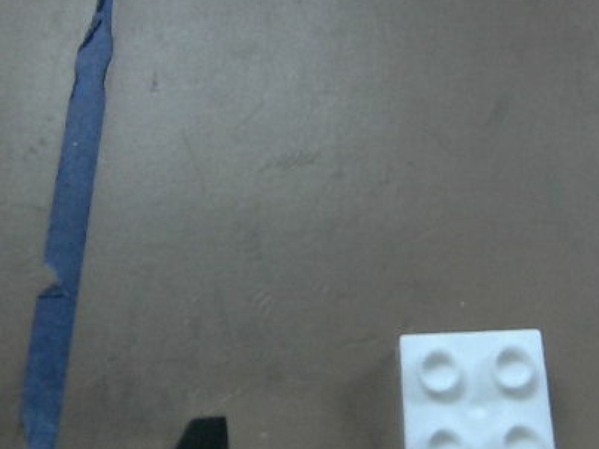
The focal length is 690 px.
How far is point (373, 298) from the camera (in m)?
0.175
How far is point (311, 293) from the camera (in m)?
0.175
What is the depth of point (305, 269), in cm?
17.7
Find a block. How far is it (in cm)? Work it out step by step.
Position in the image: (477, 420)
Opposite edges: (403, 413), (548, 405)
Apparent size = √((548 − 403)² + (413 − 405)²) = 145 px
Physical size ≈ 3.1 cm
Depth = focal length × physical size ÷ apparent size = 690 × 3.1 ÷ 145 = 14.8 cm
